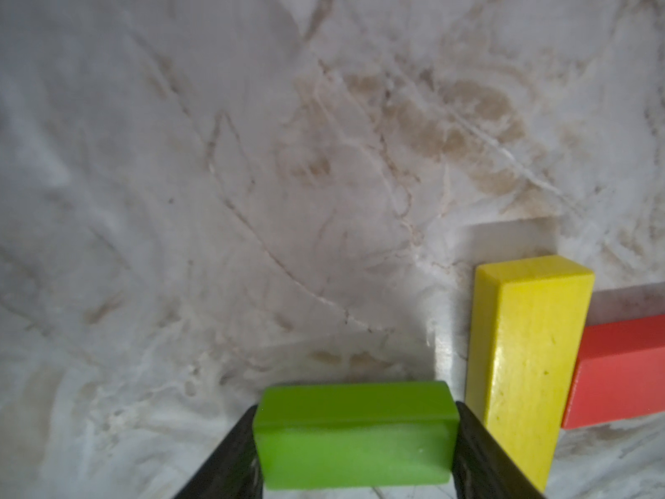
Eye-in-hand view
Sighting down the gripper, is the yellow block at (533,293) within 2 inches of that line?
No.
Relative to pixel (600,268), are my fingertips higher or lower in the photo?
Lower.
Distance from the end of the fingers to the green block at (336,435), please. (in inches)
About 0.6 inches.
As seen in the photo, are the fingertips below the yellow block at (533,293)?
Yes.
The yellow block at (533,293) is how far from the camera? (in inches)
About 3.0 inches.
